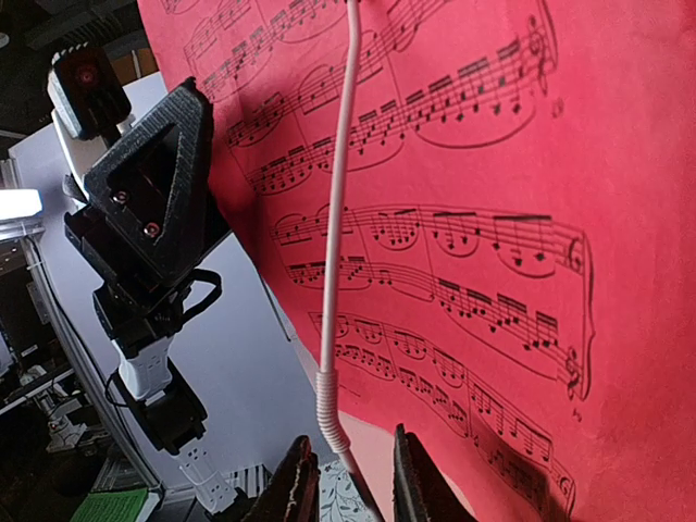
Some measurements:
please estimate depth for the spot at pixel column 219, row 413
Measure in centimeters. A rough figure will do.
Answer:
78 cm
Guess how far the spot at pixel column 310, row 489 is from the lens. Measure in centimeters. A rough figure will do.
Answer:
8 cm
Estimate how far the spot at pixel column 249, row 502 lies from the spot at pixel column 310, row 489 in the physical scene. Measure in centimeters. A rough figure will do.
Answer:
68 cm
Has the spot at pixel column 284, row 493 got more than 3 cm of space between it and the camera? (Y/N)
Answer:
Y
